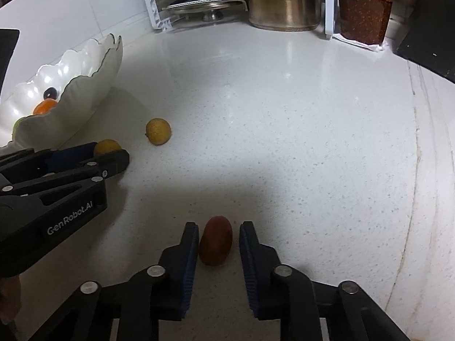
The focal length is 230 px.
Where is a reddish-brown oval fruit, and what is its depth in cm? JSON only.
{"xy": [215, 240], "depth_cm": 11.6}
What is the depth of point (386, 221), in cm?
11.4
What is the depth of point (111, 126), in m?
0.23
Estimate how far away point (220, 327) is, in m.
0.10
